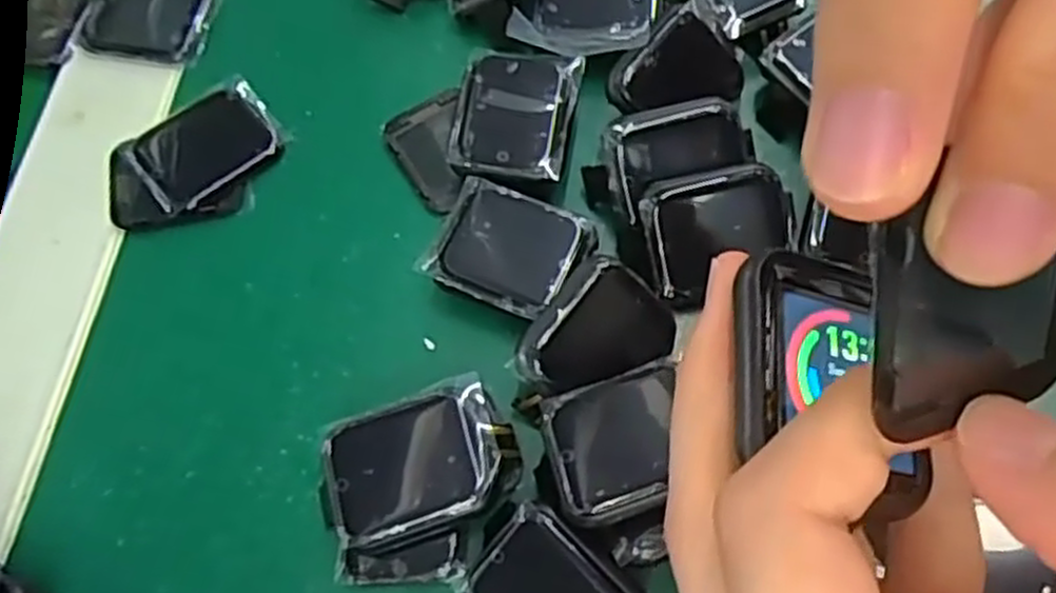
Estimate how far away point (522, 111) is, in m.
0.255
